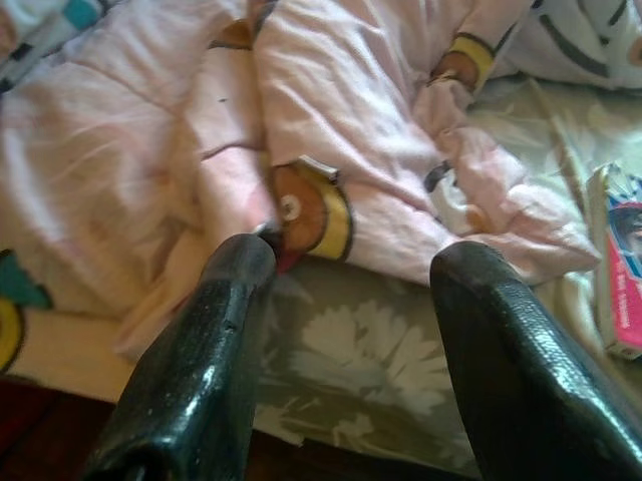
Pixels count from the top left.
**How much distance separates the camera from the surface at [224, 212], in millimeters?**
193 mm

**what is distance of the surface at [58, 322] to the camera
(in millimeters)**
256 mm

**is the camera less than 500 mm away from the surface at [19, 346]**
yes

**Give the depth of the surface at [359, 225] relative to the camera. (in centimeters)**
21.3 cm

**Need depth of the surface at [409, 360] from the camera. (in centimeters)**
25.5 cm

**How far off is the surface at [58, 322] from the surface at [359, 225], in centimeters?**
20.1 cm

